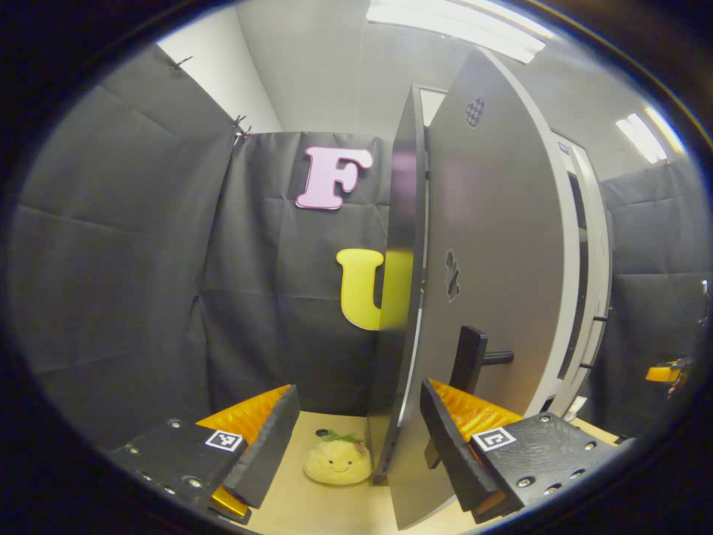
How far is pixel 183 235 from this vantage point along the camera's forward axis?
70.0 cm

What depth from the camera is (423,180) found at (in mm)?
382

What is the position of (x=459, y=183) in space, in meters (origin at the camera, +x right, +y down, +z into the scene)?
(0.133, -0.125, 0.271)

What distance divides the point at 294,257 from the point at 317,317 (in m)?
0.287

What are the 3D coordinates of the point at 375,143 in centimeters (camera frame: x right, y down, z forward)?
(9.0, -68.4, 100.9)

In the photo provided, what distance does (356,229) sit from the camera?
957mm

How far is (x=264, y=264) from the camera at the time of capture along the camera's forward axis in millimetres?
903

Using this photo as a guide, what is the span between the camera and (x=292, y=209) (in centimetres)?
94.4

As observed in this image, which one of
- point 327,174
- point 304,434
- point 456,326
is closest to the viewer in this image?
point 456,326

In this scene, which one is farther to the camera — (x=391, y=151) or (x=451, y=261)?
(x=391, y=151)

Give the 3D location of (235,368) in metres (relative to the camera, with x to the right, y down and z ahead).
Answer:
(-0.521, 0.485, 0.833)

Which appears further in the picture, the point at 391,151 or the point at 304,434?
the point at 391,151

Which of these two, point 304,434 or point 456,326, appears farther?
point 304,434

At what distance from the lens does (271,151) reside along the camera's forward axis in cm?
96.4

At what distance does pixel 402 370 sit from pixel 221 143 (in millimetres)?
1202

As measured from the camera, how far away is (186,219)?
71.2 cm

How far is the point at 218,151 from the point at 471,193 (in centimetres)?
108.3

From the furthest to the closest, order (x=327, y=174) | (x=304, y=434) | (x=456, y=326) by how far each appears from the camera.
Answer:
(x=327, y=174)
(x=304, y=434)
(x=456, y=326)

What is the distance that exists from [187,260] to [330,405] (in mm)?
916

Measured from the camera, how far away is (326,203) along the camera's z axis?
962mm

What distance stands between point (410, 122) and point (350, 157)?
1.987ft

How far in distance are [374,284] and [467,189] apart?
687 millimetres

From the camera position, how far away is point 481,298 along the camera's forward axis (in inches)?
8.10
